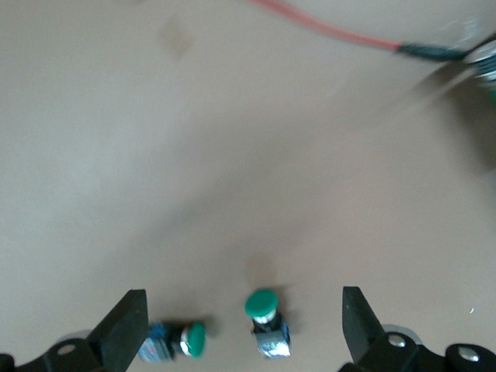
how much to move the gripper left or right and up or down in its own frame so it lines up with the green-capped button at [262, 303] right 0.3 cm, down 10.7 cm
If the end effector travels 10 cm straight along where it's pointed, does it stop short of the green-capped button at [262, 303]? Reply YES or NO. YES
